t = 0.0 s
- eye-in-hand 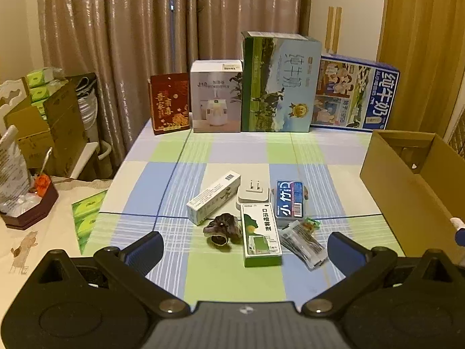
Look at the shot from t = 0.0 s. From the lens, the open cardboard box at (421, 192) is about 33.6 centimeters away.
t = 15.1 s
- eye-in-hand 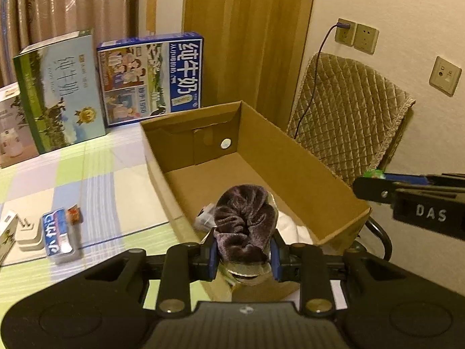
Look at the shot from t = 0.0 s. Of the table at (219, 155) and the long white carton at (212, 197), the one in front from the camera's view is the long white carton.
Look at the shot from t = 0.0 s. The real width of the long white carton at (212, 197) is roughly 4.3 centimeters.
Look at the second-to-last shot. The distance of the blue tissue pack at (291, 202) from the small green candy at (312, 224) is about 5.4 centimeters.
